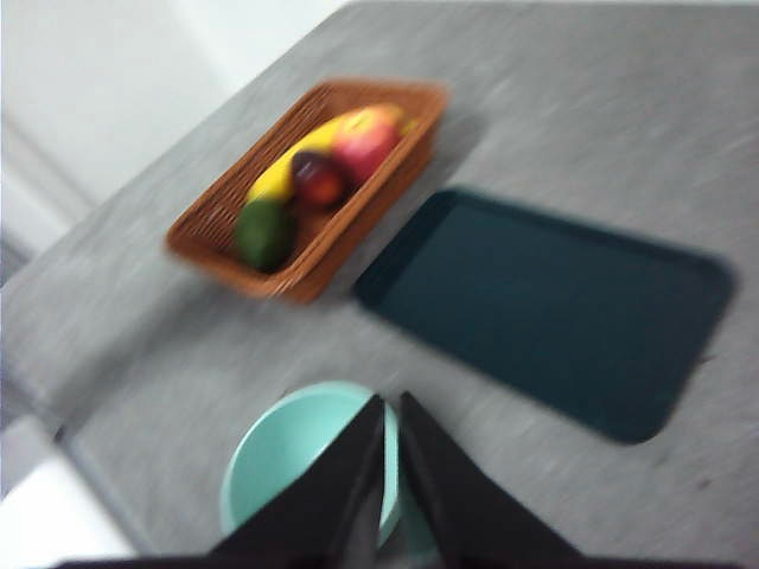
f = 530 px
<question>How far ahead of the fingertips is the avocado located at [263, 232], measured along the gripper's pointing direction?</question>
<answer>Along where the gripper points, the separation between its tips and the avocado located at [263, 232] is 38.9 centimetres.</answer>
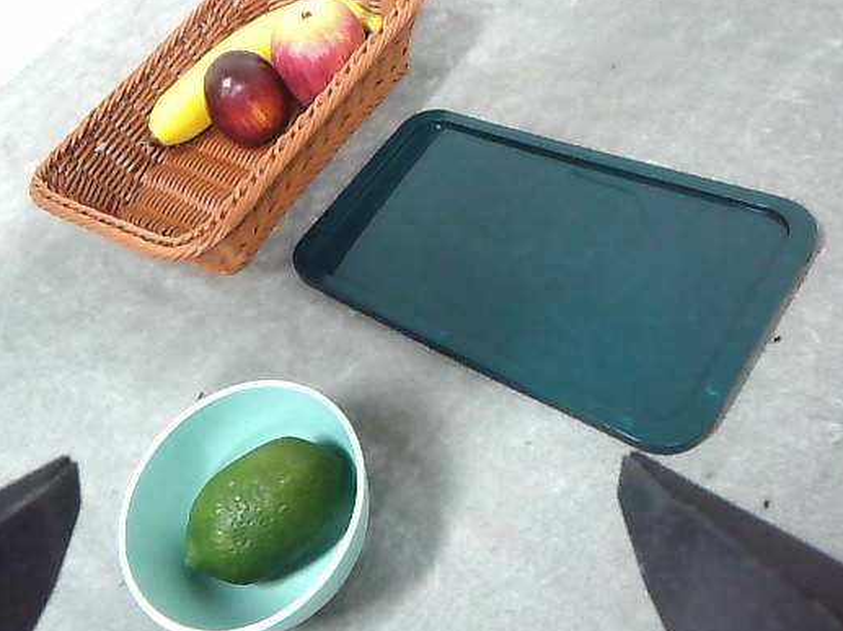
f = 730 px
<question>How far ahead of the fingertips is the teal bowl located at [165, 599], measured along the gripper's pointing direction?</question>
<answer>Along where the gripper points, the separation between its tips and the teal bowl located at [165, 599] is 15.3 centimetres.</answer>
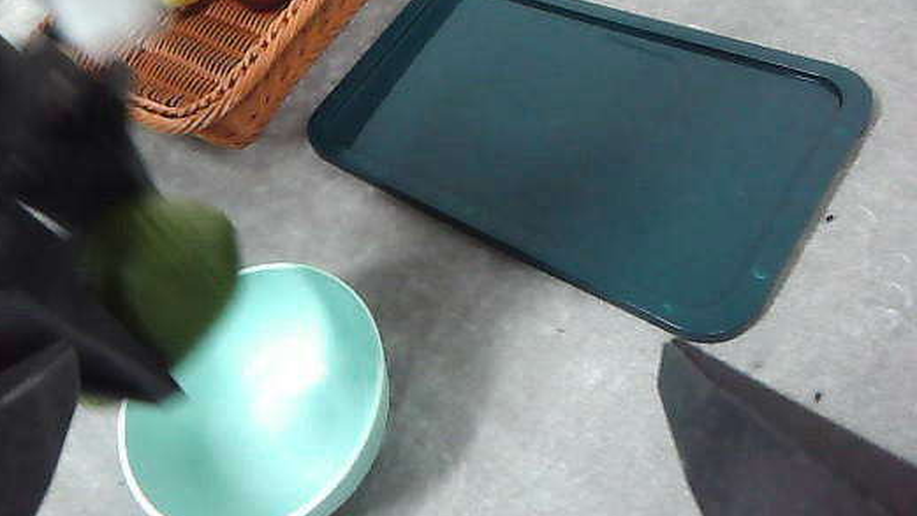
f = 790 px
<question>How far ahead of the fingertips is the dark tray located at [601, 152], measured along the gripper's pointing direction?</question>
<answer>Along where the gripper points, the separation between its tips and the dark tray located at [601, 152] is 28.4 centimetres.</answer>
